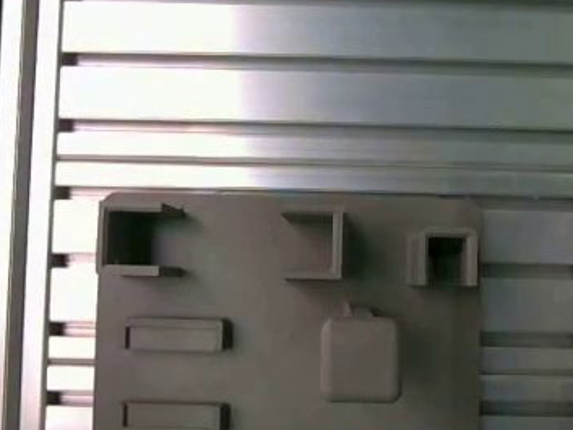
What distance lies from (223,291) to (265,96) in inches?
4.62

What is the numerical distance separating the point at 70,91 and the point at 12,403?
0.615ft

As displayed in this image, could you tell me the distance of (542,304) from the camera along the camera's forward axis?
0.359m

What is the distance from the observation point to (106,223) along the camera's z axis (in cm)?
34.3

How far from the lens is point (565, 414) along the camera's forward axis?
0.352 m

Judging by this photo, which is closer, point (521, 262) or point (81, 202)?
point (521, 262)

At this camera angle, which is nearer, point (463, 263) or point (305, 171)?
point (463, 263)

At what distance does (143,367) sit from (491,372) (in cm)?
20.0

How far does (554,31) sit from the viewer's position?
1.223 ft

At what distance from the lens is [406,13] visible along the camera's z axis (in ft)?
1.259

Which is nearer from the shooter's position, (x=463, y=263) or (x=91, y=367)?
(x=463, y=263)

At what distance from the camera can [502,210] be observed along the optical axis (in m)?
0.367

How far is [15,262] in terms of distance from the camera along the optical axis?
1.301ft

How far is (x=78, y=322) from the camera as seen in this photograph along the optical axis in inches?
15.30

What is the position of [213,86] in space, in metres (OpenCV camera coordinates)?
(-0.042, -0.076, 0.393)

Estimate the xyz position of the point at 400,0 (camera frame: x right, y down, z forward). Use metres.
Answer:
(0.068, -0.128, 0.385)

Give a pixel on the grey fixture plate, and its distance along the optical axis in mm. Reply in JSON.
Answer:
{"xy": [263, 387], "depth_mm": 364}

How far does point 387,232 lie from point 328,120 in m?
0.075
